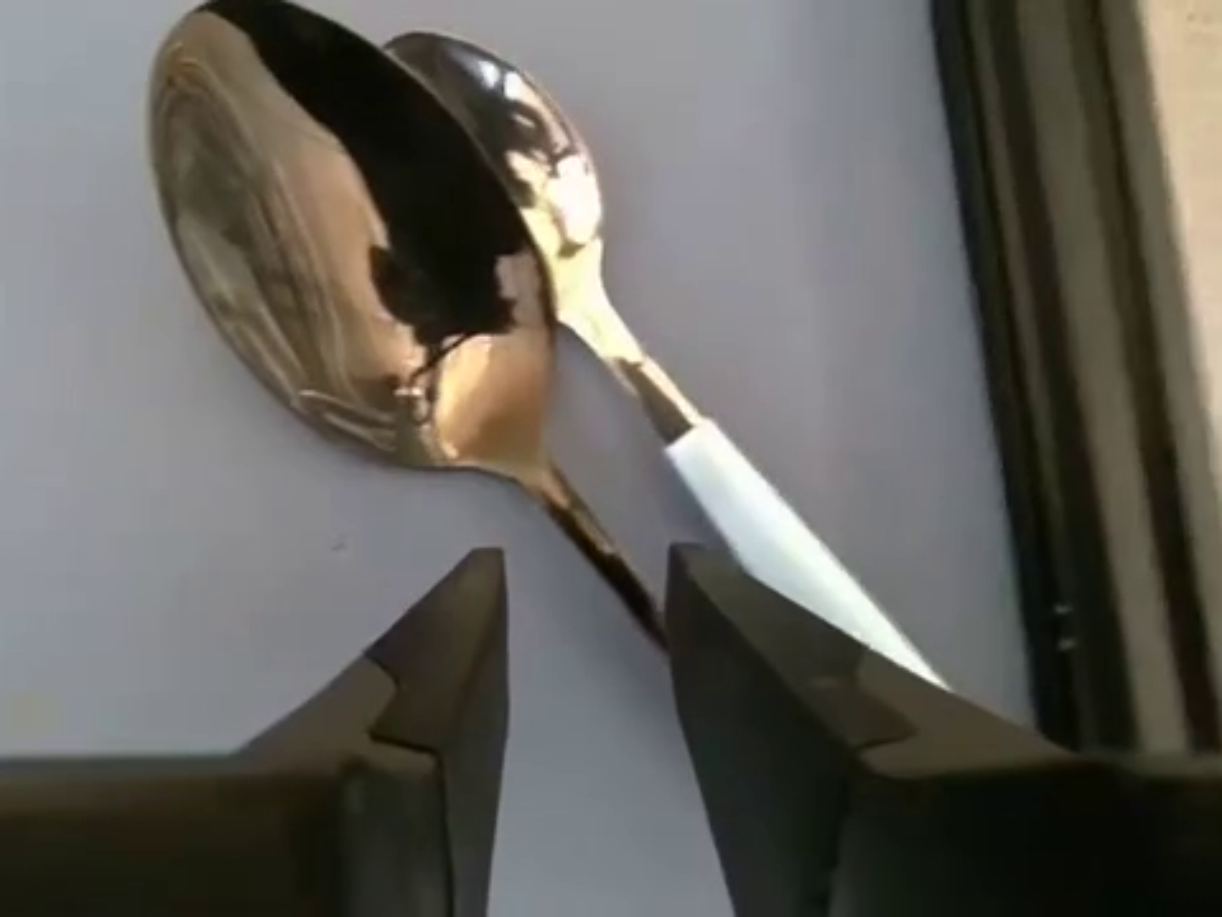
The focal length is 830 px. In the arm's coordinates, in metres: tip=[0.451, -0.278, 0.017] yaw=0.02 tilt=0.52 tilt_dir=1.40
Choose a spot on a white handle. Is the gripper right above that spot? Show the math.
White handle: pixel (775, 543)
Going straight down, the gripper lands at: (561, 601)
Offset right in the picture ≈ 0.028 m
Offset up in the picture ≈ 0.008 m
Picture right, in the arm's axes = (cos(yaw), sin(yaw)) = (cos(0.02), sin(0.02)) = (1.000, 0.020)
Picture up, in the arm's axes = (-sin(yaw), cos(yaw)) = (-0.020, 1.000)
Move = offset right × picture right + offset up × picture up = 0.028 × (1.000, 0.020) + 0.008 × (-0.020, 1.000) = (0.028, 0.009) m
Goal = tip + move = (0.451, -0.278) + (0.028, 0.009) = (0.479, -0.269) m
Length of the move = √(0.028² + 0.009²) = 0.029 m
Lined up (within 0.02 m)? 0.029 ≥ 0.02, so no
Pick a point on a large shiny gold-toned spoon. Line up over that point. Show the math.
Large shiny gold-toned spoon: pixel (344, 220)
Going straight down, the gripper lands at: (561, 601)
Offset right in the picture ≈ -0.030 m
Offset up in the picture ≈ 0.045 m
Picture right, in the arm's axes = (cos(yaw), sin(yaw)) = (cos(0.02), sin(0.02)) = (1.000, 0.020)
Picture up, in the arm's axes = (-sin(yaw), cos(yaw)) = (-0.020, 1.000)
Move = offset right × picture right + offset up × picture up = -0.030 × (1.000, 0.020) + 0.045 × (-0.020, 1.000) = (-0.031, 0.044) m
Goal = tip + move = (0.451, -0.278) + (-0.031, 0.044) = (0.420, -0.234) m
Length of the move = √((-0.031)² + 0.044²) = 0.054 m
Lined up before the move (within 0.02 m)? 0.054 ≥ 0.02, so no
